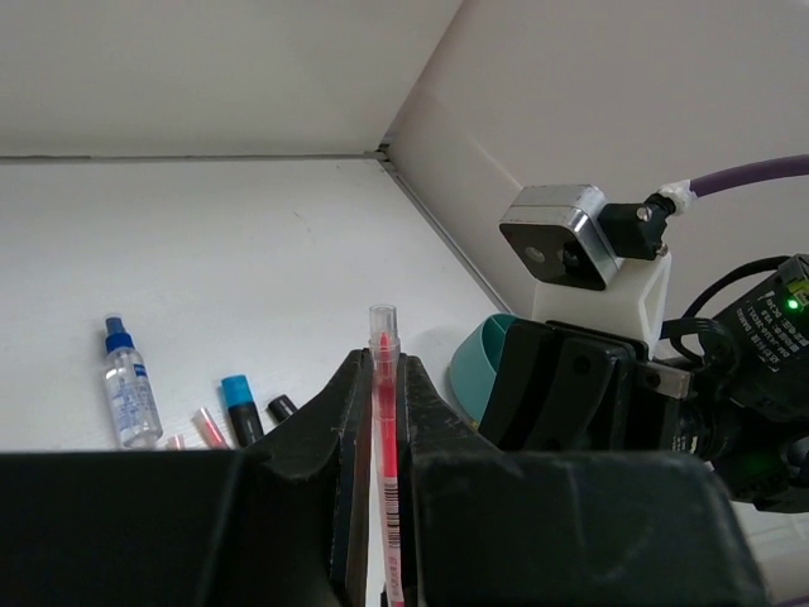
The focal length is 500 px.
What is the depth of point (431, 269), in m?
0.815
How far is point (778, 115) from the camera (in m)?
0.591
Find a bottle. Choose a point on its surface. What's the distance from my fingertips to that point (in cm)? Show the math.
Where the fingertips would meet: at (388, 364), depth ~ 14.9 cm
Bottle: at (130, 397), depth ~ 42.2 cm
Ahead = object depth - fingertip depth = 42.2 - 14.9 = 27.3 cm
Right of the fingertips ~ -23.3 cm
Down from the fingertips ~ 5.9 cm
Total distance = sqrt(ahead**2 + right**2 + down**2) = sqrt(27.3**2 + (-23.3)**2 + 5.9**2) = 36.4 cm
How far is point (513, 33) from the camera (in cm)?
76.9
